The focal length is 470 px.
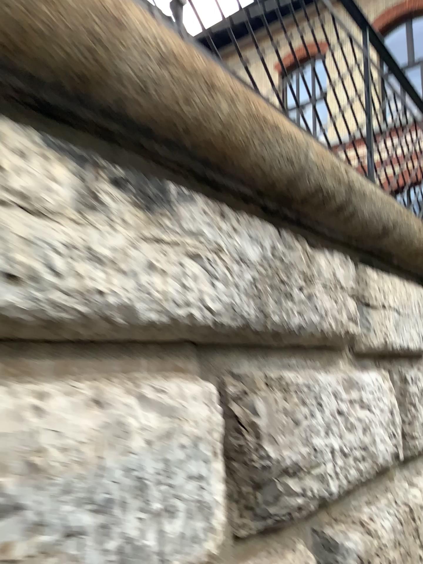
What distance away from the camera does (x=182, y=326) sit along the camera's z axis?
0.95 meters

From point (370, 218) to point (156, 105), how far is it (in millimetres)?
1026

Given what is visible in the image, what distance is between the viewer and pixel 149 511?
784 millimetres

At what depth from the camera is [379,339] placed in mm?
1743

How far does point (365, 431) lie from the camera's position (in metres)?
1.51

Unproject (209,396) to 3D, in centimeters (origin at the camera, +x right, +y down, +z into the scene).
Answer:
(0, 25, 97)

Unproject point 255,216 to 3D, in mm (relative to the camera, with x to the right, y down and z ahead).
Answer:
(130, -173, 1352)

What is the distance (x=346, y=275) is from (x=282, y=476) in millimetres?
748

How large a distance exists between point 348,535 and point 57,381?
1014 millimetres

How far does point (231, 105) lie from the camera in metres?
0.99

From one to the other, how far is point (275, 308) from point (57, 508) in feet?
2.37

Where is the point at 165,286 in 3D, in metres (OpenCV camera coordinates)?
(-0.09, 0.02, 0.90)

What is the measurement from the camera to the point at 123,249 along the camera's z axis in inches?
32.6

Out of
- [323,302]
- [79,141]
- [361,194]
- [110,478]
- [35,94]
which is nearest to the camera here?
[110,478]

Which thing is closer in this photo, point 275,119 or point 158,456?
point 158,456

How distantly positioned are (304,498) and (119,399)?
25.4 inches

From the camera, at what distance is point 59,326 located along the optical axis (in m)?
0.76

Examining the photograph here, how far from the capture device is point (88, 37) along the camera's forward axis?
72 cm

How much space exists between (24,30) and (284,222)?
945mm

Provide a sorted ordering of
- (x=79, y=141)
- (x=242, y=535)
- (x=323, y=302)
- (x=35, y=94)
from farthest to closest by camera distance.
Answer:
(x=323, y=302)
(x=242, y=535)
(x=79, y=141)
(x=35, y=94)

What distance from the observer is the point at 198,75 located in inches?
35.3

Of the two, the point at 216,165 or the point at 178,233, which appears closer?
the point at 178,233

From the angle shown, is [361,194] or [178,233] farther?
[361,194]
